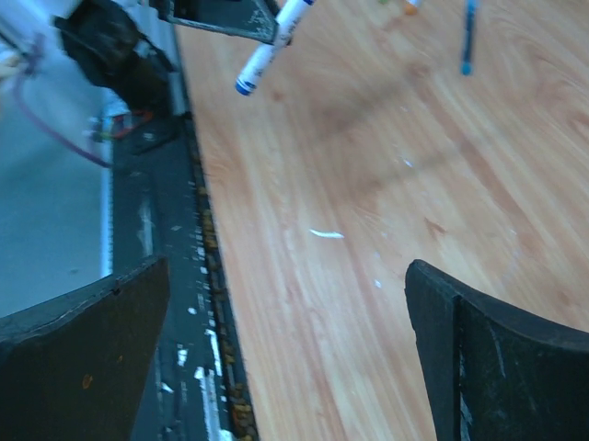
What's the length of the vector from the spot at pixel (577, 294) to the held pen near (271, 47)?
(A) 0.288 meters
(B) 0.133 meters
(A) 0.288 meters
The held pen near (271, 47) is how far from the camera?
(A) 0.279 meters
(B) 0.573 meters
(A) 0.279 meters
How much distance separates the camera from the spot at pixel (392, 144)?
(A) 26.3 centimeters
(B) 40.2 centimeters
(B) 40.2 centimeters
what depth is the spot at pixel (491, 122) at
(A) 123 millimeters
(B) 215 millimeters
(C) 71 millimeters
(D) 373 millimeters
(D) 373 millimeters
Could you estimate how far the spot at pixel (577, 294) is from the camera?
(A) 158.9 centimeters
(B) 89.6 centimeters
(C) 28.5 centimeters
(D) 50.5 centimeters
(C) 28.5 centimeters
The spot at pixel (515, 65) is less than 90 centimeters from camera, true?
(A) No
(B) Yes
(B) Yes
